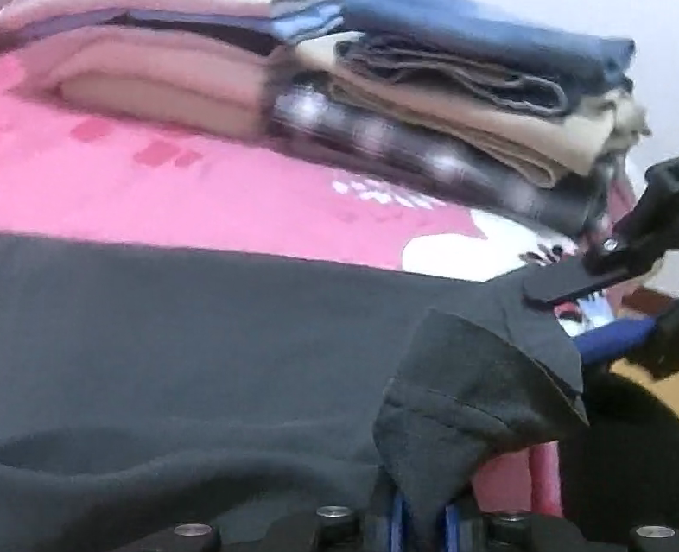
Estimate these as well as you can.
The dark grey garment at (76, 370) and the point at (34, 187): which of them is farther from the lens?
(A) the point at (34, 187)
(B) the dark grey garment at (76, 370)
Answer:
(A)
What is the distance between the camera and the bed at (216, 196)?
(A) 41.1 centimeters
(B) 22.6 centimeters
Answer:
(A)
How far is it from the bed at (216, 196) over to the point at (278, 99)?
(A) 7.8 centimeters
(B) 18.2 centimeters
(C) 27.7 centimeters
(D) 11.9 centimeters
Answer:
(D)
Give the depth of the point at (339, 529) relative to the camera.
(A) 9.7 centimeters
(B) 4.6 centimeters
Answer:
(A)
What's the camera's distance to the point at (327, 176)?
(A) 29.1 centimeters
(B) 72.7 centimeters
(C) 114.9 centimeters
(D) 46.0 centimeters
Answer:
(D)
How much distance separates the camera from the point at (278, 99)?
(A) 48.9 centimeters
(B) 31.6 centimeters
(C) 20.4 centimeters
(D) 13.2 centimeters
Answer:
(A)
